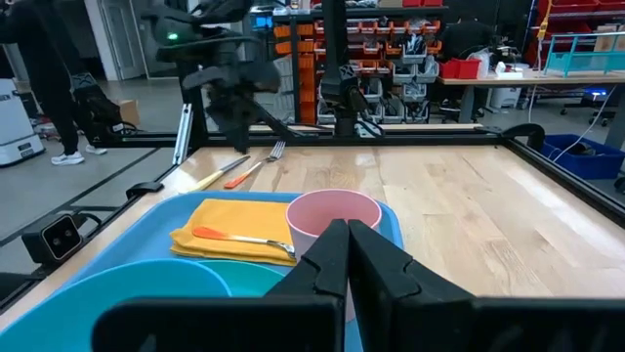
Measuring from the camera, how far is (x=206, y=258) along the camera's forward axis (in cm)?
38.5

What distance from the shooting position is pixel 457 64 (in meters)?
2.32

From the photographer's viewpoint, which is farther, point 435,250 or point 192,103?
point 192,103

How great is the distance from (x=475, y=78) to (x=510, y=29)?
1.85 m

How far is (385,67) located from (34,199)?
281.8cm

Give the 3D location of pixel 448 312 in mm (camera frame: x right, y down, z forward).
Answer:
(16, 16, 38)

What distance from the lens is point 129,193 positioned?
55.5 cm

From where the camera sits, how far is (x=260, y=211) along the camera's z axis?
0.46m

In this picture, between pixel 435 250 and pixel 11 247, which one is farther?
pixel 11 247

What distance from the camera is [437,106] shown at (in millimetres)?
2882

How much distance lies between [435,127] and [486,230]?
468 millimetres

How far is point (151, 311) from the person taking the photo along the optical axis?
3.4cm

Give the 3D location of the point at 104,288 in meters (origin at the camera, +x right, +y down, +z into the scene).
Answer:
(-0.164, 0.087, 0.243)

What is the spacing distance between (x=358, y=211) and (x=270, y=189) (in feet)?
1.04

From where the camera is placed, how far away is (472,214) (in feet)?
1.53

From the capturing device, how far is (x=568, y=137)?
109.56 inches

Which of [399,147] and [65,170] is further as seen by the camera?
[65,170]

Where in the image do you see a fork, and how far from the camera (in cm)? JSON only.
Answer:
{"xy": [262, 161], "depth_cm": 67.8}
